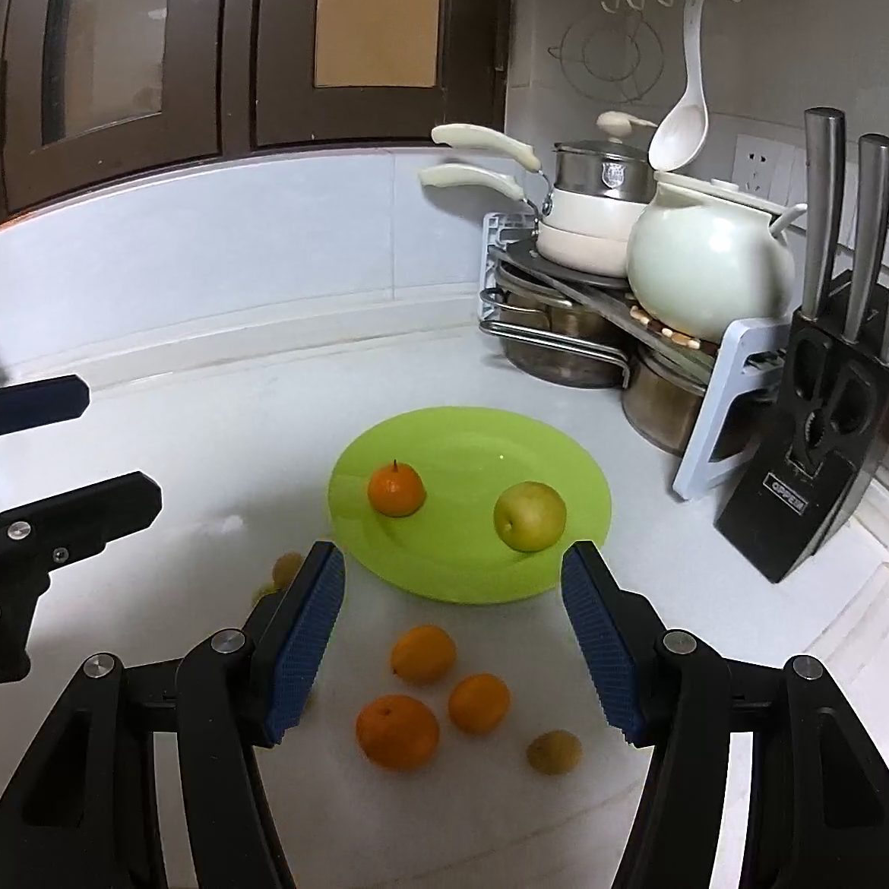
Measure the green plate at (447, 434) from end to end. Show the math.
Real span ~ 21.7 cm
Edge pixels: (326, 501), (610, 510)
Apparent span = sqrt((610 - 326)**2 + (510 - 501)**2) = 284 px
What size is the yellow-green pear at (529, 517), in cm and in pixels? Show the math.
Real span ~ 5.1 cm
Edge pixels: (493, 517), (567, 517)
Apparent span = 567 - 493 = 74 px
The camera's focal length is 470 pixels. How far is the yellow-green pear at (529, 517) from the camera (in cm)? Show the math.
Distance from the camera = focal length * real span / apparent span = 470 * 5.1 / 74 = 32.4 cm
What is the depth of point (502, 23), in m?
0.488
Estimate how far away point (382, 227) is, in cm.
56.1
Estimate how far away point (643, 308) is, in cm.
39.8
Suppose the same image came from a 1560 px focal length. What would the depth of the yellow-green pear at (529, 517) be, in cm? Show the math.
Distance from the camera = focal length * real span / apparent span = 1560 * 5.1 / 74 = 107.5 cm
